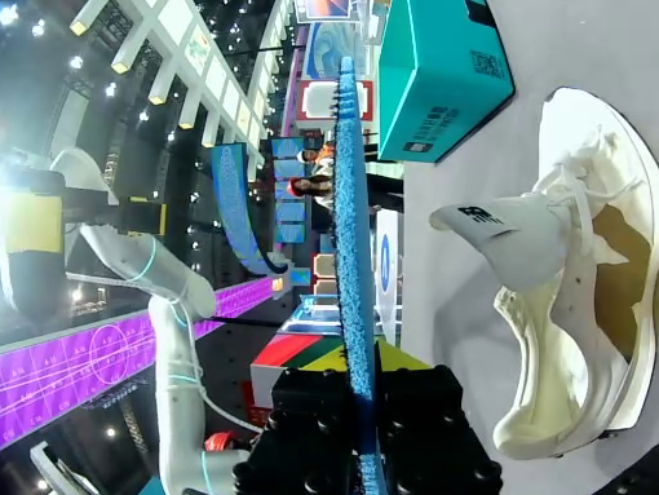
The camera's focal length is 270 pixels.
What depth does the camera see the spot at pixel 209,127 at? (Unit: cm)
Approximately 667.0 cm
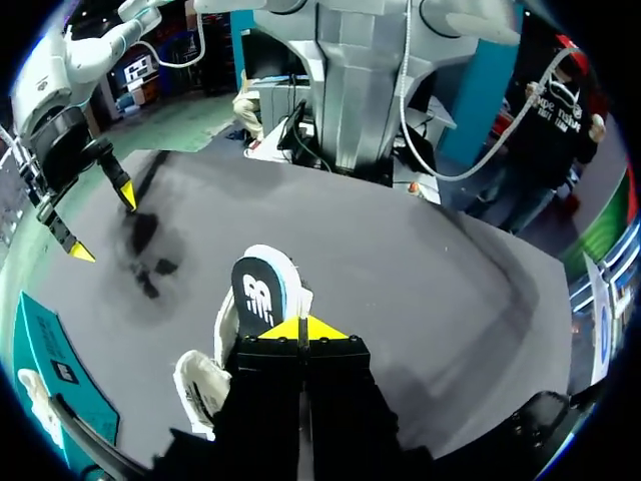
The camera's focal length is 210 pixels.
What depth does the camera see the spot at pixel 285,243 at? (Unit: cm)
Approximately 34.5 cm
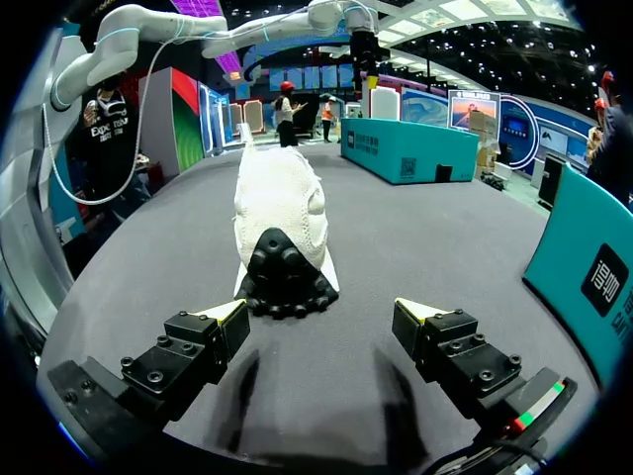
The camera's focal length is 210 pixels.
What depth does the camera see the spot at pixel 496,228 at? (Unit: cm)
Approximately 26.3 cm
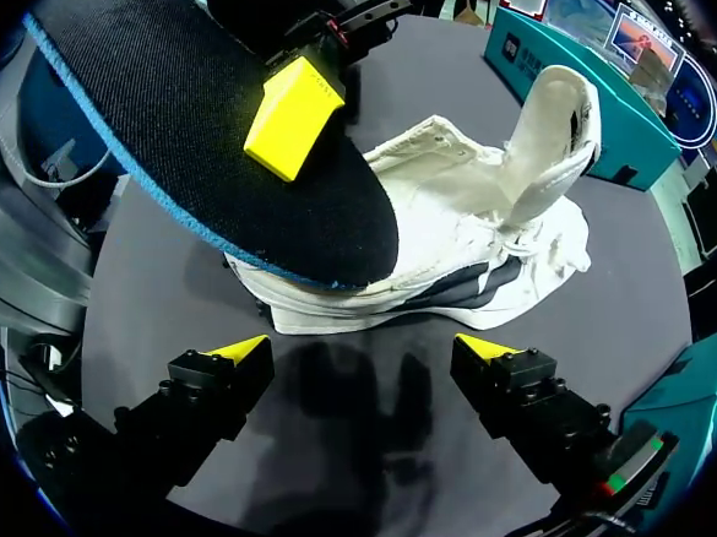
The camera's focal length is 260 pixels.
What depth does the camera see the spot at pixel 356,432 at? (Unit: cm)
Approximately 16.1 cm
